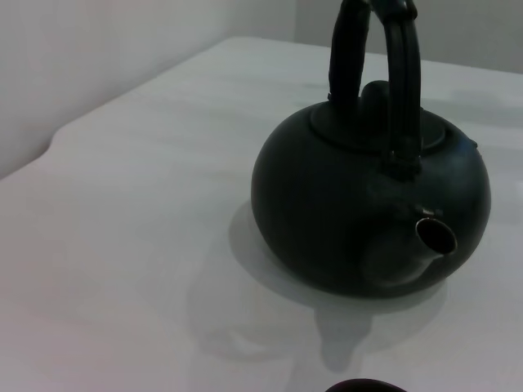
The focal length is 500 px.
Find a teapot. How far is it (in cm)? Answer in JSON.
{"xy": [371, 189], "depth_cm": 23.2}
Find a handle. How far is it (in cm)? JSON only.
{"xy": [396, 14], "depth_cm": 21.8}
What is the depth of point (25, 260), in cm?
30.7
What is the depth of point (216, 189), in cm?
38.1
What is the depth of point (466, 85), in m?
0.591
